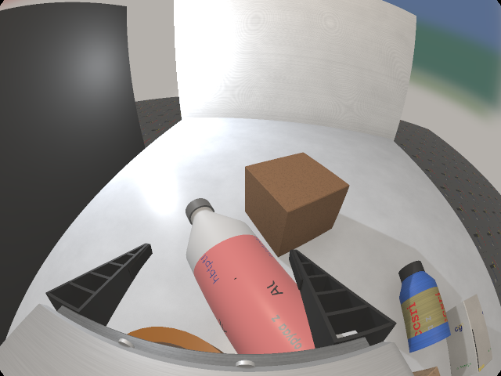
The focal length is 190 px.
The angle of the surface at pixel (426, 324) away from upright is 42°.
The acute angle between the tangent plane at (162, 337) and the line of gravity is 90°.
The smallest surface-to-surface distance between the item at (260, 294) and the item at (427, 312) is 79mm.
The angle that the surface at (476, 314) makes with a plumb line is 90°.
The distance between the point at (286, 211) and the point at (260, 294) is 73mm.
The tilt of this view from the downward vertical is 52°.
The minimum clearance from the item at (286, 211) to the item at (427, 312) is 102mm.
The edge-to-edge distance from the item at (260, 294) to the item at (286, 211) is 22mm.
